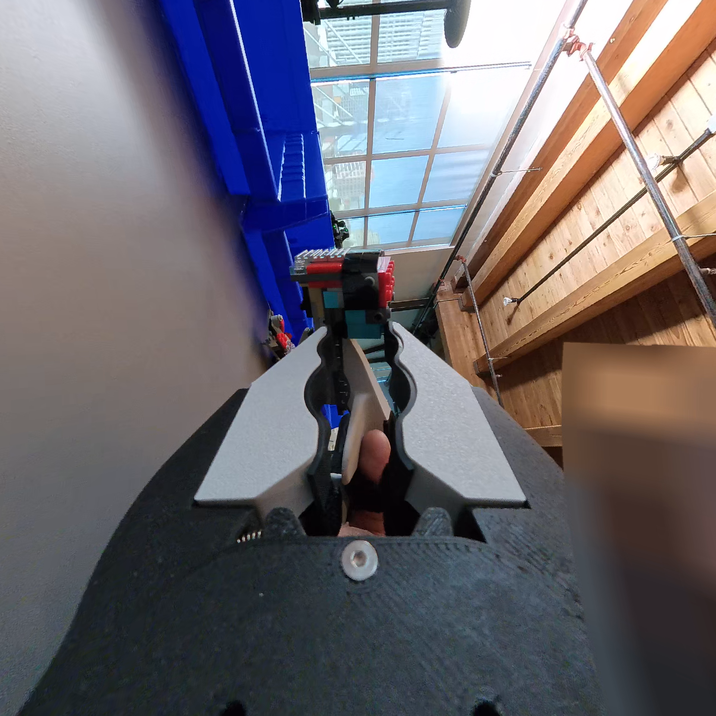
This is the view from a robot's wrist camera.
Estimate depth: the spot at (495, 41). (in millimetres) 2314 millimetres.
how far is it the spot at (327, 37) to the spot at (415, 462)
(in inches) 124.8 inches.
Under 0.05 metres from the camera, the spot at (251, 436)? No.
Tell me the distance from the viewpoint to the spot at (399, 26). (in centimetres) 217.8 centimetres.
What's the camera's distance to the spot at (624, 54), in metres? 2.286 metres.
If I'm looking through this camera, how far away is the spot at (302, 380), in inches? 3.8 inches.
